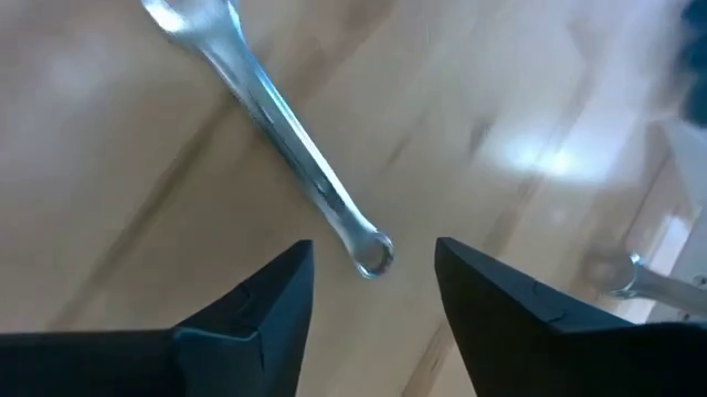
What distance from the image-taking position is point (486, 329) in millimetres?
77

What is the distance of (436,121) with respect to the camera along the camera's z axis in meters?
0.14

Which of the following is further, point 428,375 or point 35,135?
point 428,375

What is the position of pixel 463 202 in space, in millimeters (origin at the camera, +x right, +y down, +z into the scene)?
(47, 3, 152)

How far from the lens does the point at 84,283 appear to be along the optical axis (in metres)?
0.09

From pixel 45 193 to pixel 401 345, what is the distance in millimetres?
130

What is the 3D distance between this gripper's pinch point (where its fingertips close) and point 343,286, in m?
0.03

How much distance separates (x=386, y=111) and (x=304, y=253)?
5.9 cm

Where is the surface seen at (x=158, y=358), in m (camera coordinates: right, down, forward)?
(-0.019, 0.016, 0.036)

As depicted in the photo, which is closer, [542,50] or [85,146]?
[85,146]

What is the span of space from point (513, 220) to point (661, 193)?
0.14m

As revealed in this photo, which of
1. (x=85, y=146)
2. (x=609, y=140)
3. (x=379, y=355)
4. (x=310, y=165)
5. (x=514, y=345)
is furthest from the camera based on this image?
(x=609, y=140)

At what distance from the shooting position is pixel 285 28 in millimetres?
106

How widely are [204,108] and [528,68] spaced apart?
135mm

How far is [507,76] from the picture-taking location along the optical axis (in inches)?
5.98

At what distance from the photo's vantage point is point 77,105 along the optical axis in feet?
0.28

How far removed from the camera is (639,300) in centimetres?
23.2

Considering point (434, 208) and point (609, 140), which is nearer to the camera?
point (434, 208)

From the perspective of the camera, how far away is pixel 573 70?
0.564 feet

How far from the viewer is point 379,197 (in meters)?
0.13

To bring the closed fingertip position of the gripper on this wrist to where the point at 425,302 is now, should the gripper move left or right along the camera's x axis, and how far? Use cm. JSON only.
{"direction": "right", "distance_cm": 2.0}

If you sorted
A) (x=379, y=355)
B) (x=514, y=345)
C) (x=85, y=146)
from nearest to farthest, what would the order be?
(x=514, y=345) → (x=85, y=146) → (x=379, y=355)

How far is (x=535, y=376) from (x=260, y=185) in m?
0.09

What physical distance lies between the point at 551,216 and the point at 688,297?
75 millimetres

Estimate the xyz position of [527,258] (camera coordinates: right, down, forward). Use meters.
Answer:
(0.087, 0.032, 0.180)

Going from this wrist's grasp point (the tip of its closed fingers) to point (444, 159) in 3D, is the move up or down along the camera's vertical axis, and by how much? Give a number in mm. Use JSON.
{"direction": "up", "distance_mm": 33}

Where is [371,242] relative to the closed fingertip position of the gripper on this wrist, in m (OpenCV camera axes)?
(-0.004, -0.001, 0.024)
